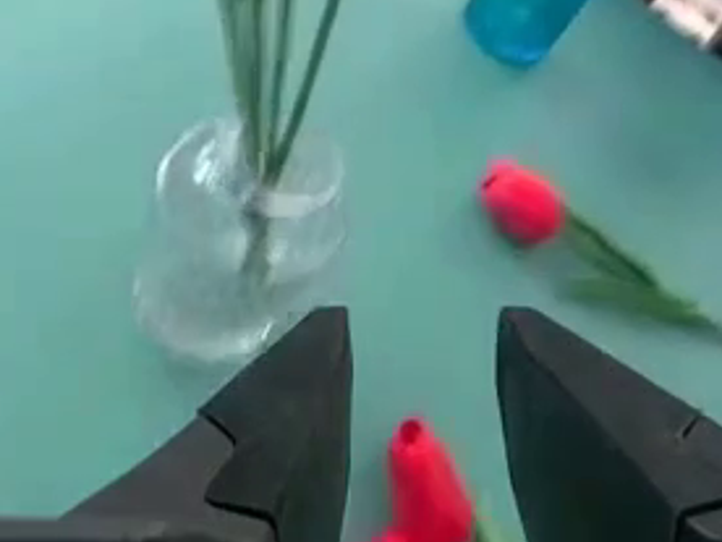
In this photo, does the surface at <357, 103> lie less than 64cm from the point the shot was taken from? Return a boolean.
Answer: True
I'd like the distance from the camera to the surface at <286, 184>. Use centimeters. Number only.
Answer: 28.3
In terms of distance to the camera, which is greater: the surface at <370, 467> or the surface at <657, 415>?
Answer: surface at <370, 467>
I wonder if the surface at <150, 14> is further away from the camera than the surface at <71, 352>. Return a boolean.
Answer: True
From this vantage point, how far off is the surface at <139, 45>, in centimeters? Number only.
Answer: 42.2
